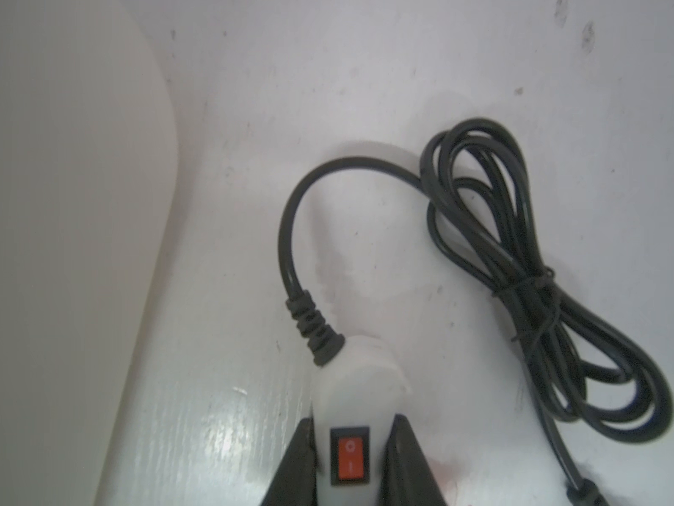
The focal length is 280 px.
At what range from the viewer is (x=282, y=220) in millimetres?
87

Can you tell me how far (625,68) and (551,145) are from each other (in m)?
0.040

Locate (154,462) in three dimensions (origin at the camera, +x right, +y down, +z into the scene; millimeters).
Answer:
(-63, 68, 94)

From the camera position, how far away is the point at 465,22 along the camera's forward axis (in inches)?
4.15

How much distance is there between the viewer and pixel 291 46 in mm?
97

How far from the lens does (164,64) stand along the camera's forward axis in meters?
0.092

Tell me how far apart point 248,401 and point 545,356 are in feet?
0.324

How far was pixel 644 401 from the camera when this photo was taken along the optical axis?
0.297 ft

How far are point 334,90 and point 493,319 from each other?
3.70 inches

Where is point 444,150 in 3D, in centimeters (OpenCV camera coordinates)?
(3.4, -3.0, 9.3)

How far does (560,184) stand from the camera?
0.365 feet

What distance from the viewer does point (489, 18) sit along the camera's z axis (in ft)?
0.351

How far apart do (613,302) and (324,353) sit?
0.113 meters

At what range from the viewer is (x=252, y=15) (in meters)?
0.095

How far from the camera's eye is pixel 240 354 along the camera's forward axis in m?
0.096

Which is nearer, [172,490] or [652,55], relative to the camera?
[172,490]

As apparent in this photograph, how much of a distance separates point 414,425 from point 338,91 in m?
0.111

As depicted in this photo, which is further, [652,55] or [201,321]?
[652,55]

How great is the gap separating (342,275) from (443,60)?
7.9cm

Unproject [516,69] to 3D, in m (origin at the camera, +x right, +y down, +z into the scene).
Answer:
(0.065, -0.062, 0.108)
